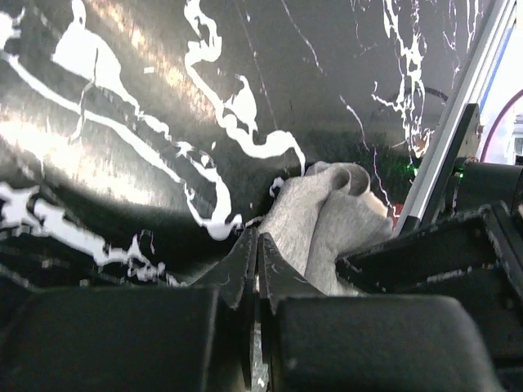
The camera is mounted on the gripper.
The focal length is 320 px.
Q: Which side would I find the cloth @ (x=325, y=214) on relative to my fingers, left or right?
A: Right
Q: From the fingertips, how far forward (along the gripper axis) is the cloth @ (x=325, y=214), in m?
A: 0.025m
